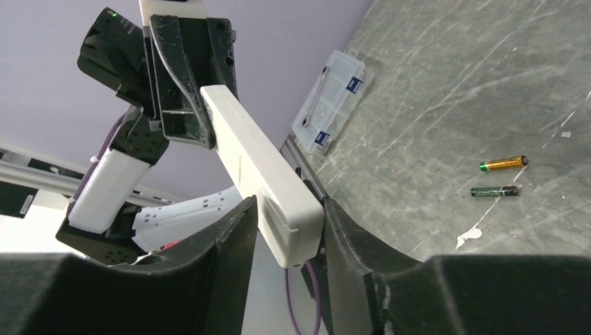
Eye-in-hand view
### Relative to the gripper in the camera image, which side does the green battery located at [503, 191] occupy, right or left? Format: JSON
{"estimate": "right"}

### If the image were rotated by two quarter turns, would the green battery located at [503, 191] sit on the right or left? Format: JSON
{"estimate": "left"}

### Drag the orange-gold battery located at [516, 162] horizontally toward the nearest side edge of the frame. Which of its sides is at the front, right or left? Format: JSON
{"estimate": "right"}

